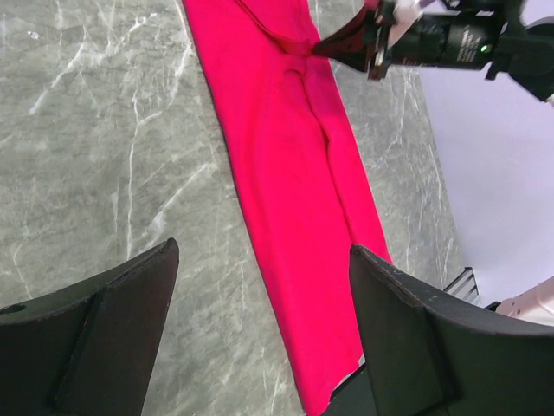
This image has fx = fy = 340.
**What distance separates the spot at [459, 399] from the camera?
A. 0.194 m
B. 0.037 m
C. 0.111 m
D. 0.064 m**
D.

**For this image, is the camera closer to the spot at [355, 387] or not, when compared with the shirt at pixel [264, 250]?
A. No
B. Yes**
A.

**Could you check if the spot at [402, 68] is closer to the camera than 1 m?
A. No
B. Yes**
B.

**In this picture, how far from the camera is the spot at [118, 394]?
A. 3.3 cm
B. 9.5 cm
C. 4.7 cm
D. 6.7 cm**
B.

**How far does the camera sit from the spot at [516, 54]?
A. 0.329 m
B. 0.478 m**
A.

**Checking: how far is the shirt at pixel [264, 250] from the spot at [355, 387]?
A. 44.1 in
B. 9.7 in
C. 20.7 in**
B.

